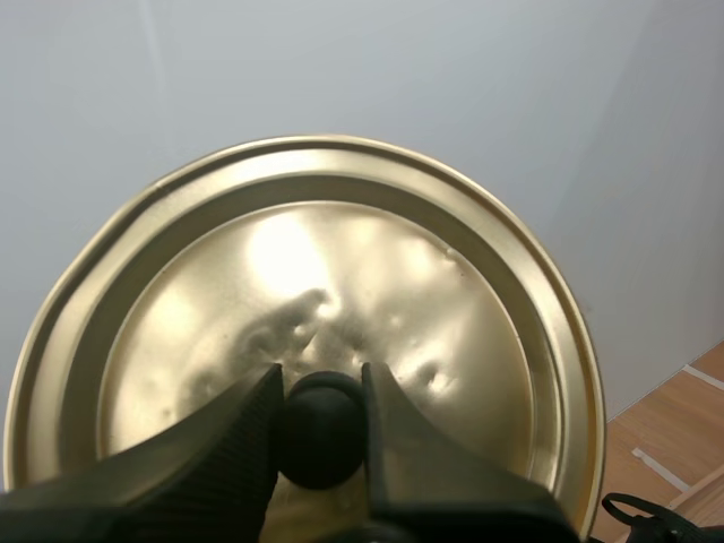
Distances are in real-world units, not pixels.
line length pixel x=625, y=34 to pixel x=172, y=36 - 0.485 meters.
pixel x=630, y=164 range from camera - 0.551 meters.
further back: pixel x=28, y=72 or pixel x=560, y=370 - Pixel x=28, y=72.
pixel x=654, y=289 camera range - 0.617 meters.
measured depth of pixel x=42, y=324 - 0.125 meters.
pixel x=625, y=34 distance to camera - 0.501 meters.
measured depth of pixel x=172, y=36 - 0.361 meters.
